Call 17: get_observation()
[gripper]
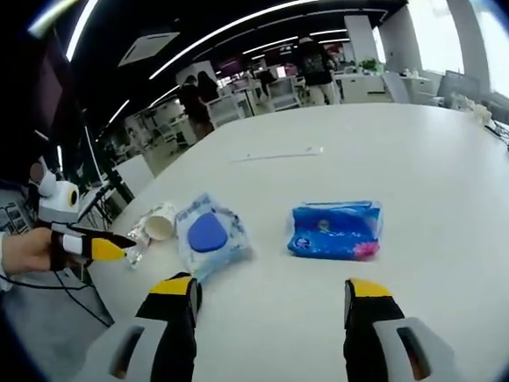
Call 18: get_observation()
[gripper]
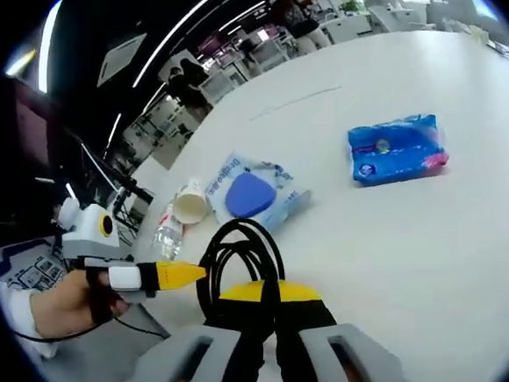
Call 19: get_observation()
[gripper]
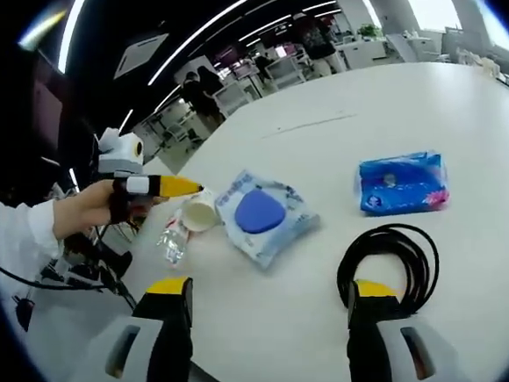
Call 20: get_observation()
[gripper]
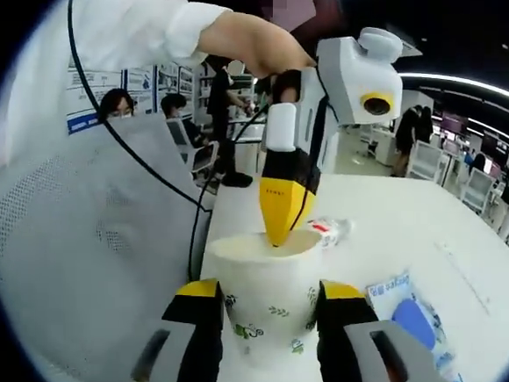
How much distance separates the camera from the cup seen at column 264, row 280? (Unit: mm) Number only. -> 72
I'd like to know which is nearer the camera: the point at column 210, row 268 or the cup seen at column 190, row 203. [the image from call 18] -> point at column 210, row 268
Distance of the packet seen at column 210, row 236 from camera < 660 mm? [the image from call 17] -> yes
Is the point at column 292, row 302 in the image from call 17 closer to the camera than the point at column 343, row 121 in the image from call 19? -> yes
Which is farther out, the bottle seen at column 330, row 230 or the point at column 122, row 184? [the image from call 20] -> bottle seen at column 330, row 230
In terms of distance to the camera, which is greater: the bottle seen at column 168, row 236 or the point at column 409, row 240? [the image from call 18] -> bottle seen at column 168, row 236
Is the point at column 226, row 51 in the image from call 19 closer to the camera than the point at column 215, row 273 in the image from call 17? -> no
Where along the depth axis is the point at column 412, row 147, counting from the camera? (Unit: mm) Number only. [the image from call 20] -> 2136
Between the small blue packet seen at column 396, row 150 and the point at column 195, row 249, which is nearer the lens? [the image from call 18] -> small blue packet seen at column 396, row 150
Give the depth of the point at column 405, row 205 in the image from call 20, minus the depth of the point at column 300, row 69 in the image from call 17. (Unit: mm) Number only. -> -1653
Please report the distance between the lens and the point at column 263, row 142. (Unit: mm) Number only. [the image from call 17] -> 668
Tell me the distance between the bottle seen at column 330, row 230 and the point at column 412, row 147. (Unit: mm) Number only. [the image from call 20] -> 3133
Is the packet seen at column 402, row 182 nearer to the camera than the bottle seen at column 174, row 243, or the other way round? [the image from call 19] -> packet
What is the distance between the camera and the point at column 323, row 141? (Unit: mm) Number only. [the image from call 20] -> 151
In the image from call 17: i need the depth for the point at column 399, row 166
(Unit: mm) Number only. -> 321
